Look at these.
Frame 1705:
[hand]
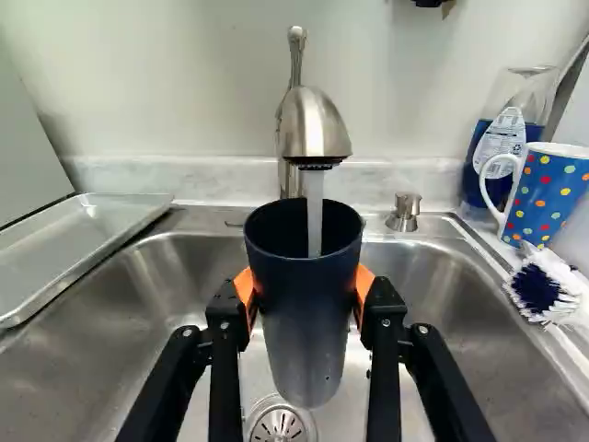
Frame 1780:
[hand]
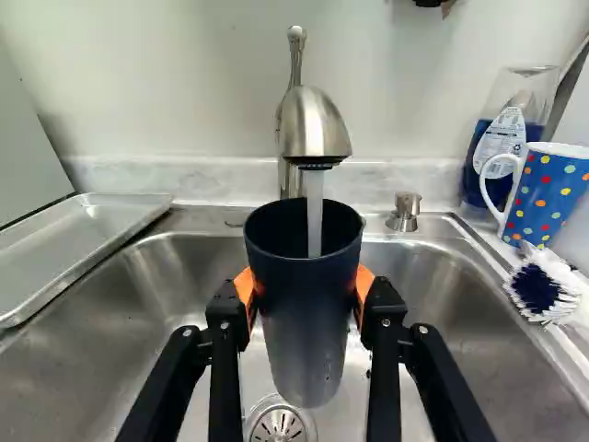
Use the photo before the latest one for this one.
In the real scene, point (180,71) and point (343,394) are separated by 621 mm, point to point.
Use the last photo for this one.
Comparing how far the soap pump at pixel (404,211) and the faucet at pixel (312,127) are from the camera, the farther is the soap pump.
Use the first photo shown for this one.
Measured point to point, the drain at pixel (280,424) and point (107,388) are 254 mm apart.
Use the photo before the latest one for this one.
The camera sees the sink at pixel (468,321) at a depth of 292 mm.
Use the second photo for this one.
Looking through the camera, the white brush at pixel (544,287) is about 213 mm away.
